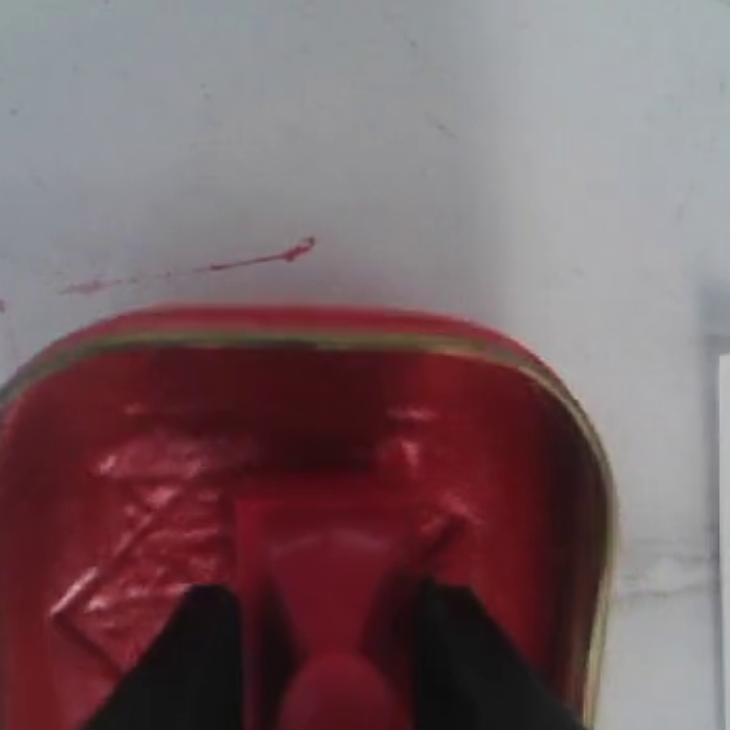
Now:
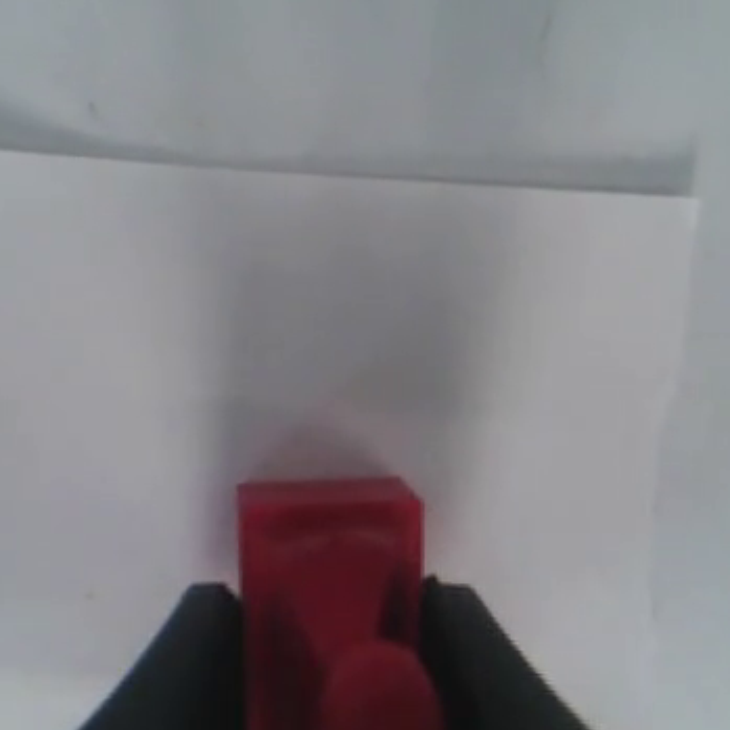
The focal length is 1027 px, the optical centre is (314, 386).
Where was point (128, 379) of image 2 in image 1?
out of view
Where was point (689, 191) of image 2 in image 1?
out of view
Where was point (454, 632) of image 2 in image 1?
on the gripper
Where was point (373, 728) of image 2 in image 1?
moved
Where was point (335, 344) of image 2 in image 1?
out of view
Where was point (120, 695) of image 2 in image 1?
on the gripper
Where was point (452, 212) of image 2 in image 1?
out of view
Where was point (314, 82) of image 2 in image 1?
out of view
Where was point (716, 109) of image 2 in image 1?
out of view
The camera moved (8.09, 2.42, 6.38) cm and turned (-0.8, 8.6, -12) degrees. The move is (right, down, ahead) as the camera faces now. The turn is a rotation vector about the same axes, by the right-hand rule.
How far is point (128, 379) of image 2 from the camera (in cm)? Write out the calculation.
Match in image 1: out of view, so can't triangulate
Depth by eye ≈ 11.4 cm
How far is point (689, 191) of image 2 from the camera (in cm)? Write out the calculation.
Match in image 1: out of view, so can't triangulate
Depth by eye ≈ 11.9 cm
